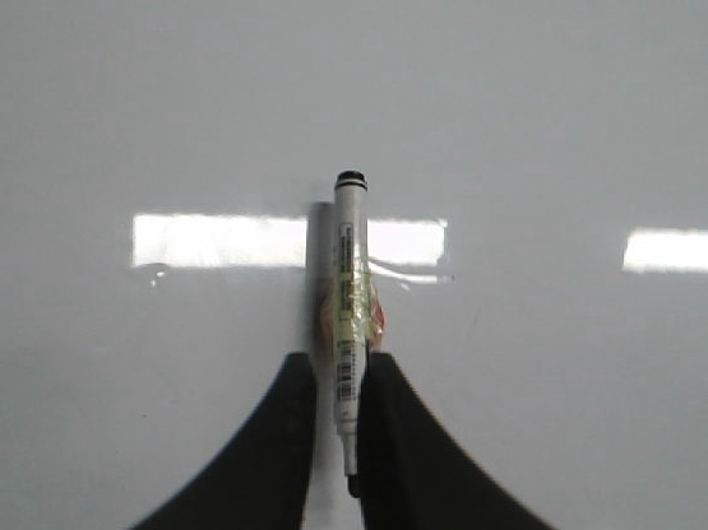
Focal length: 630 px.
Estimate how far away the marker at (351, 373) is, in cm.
25.0
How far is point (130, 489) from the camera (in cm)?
22.2
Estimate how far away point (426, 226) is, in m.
0.31
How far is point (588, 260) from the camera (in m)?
0.34
